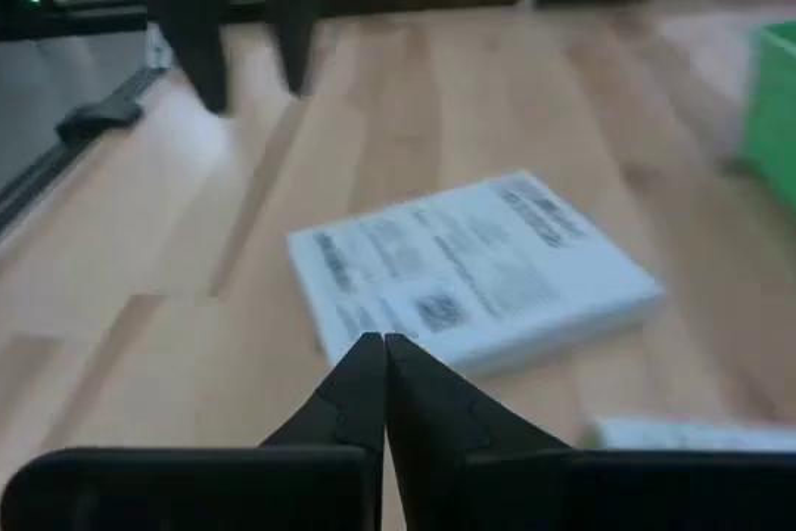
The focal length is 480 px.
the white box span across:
12 centimetres
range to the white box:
18 centimetres
